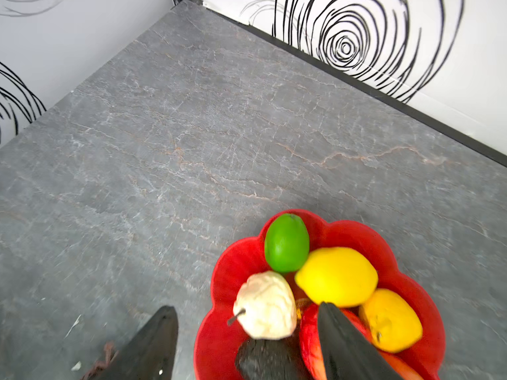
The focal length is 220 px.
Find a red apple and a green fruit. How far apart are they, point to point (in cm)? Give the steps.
Red apple: at (310, 339), depth: about 22.5 cm
Green fruit: at (288, 235), depth: about 24.4 cm
Gap across the image: about 9.8 cm
Depth gap = 24.4 - 22.5 = 1.9 cm
Distance = sqrt(gap across the image^2 + depth gap^2) = sqrt(9.8^2 + 1.9^2) = 10.0 cm
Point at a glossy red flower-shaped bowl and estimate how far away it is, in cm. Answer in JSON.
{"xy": [241, 261], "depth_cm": 27.0}
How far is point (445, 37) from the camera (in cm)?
32.2
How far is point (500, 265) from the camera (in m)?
0.29
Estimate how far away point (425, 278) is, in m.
0.29
